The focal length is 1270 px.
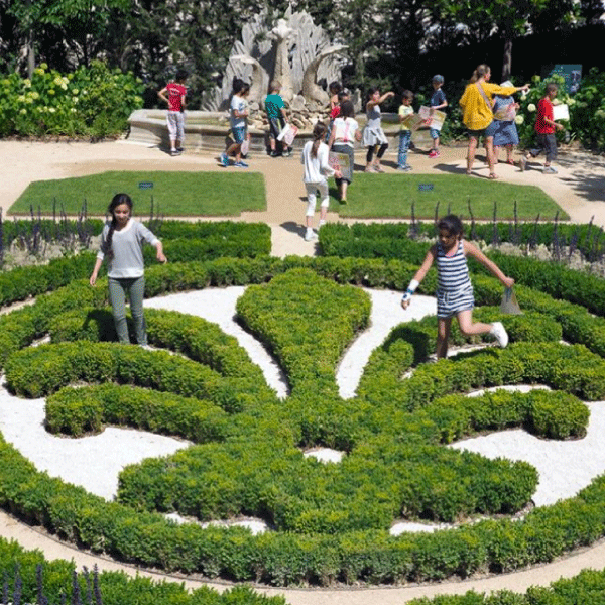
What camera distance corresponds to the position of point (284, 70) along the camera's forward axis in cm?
2228

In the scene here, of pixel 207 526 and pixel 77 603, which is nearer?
pixel 77 603

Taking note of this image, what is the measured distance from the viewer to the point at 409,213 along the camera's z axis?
16.4m

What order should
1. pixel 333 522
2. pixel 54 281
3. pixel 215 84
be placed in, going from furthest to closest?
pixel 215 84, pixel 54 281, pixel 333 522

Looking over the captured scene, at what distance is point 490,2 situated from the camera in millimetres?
21609

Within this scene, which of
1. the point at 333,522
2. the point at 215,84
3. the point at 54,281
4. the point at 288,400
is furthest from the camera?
the point at 215,84

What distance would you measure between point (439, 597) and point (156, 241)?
4866 mm

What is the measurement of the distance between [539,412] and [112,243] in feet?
13.0

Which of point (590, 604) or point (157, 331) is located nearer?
point (590, 604)

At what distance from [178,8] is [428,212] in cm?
958

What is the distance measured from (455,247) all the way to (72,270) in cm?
456

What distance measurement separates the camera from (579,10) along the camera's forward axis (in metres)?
22.6

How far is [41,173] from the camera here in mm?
19000

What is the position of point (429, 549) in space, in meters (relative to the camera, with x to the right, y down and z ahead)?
(0.79, 1.54, 7.89)

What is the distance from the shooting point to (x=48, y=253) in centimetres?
1405

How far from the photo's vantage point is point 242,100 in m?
19.5

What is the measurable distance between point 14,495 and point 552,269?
266 inches

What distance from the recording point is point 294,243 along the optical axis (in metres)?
14.9

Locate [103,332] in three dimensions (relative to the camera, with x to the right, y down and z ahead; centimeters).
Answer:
(-185, 28, 1177)

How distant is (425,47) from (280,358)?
618 inches

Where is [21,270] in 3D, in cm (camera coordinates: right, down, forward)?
(-291, -33, 1314)

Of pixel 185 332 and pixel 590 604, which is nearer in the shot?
pixel 590 604

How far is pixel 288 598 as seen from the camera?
779cm
